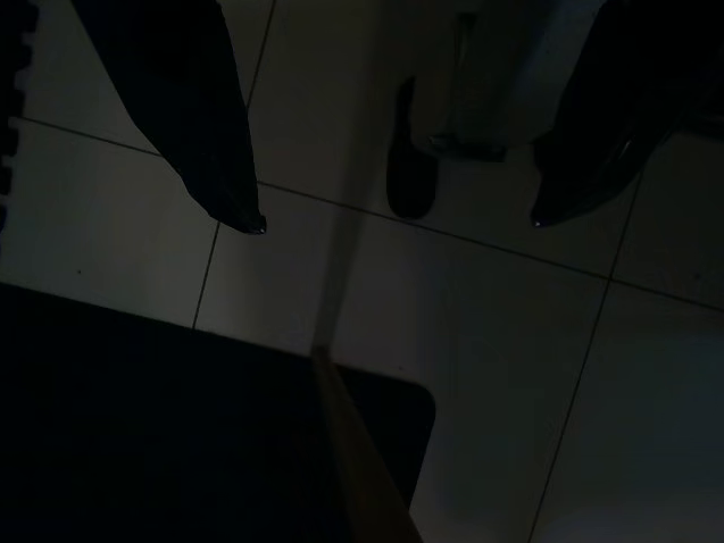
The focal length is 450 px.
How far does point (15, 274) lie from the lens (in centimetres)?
64.6

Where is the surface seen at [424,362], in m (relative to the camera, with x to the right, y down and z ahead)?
(0.093, 0.136, 0.667)

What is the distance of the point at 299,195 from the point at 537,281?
0.366 m

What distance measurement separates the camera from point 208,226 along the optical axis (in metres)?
0.638

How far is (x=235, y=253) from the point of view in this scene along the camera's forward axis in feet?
2.112

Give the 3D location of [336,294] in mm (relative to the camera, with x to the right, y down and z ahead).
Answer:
(-36, 34, 651)

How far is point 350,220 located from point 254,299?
7.07 inches

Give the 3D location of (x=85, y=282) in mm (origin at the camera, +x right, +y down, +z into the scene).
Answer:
(-400, 16, 647)

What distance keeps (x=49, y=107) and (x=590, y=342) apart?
0.844m

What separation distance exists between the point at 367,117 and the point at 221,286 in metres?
0.317

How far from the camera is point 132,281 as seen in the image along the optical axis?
2.123ft

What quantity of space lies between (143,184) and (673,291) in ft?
2.590

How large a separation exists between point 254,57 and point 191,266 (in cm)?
30.3

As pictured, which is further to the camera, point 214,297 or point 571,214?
point 214,297

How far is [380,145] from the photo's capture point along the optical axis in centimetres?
63.0

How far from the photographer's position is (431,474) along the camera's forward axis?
68.9 cm

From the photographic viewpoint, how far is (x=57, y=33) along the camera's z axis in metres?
0.604

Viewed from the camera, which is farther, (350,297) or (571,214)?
(350,297)

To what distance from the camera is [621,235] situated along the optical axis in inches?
25.88

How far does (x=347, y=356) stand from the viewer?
662 millimetres
